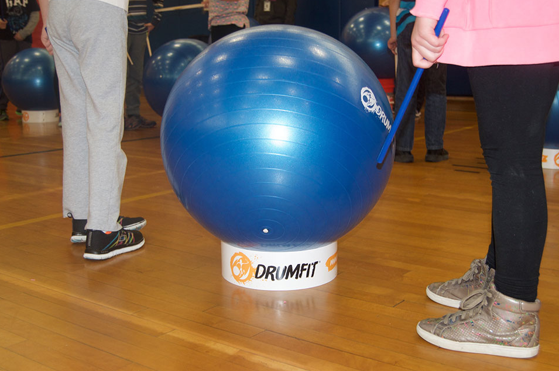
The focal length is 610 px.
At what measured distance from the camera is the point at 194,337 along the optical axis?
1.78 metres

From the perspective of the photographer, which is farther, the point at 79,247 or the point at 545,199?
the point at 79,247

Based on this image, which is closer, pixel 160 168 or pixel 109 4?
pixel 109 4

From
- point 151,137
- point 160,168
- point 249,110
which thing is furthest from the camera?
point 151,137

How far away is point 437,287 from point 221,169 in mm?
820

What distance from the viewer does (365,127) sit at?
6.28 ft

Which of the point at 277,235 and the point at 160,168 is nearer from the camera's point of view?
the point at 277,235

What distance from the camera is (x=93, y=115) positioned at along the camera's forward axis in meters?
2.38

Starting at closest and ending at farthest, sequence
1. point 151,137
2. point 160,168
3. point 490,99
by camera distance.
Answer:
point 490,99 → point 160,168 → point 151,137

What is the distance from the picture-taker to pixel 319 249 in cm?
211

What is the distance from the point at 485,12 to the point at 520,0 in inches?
3.2

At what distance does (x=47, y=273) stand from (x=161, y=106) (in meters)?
3.97

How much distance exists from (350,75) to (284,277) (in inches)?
28.2

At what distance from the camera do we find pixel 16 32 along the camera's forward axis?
709 centimetres

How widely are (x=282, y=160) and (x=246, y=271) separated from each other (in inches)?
19.8

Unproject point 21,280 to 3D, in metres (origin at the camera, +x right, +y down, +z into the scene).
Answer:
(-0.95, 0.35, 2.26)

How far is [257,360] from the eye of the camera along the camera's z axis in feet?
5.36

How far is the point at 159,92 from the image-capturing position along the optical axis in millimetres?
5913

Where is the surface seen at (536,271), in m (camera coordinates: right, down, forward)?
(0.67, 0.23, 1.60)

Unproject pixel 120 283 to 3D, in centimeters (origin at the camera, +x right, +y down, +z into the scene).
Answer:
(-58, 36, 224)

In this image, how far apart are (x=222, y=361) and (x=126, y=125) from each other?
16.8ft

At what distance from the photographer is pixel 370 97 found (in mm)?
1976

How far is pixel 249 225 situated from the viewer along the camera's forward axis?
75.9 inches
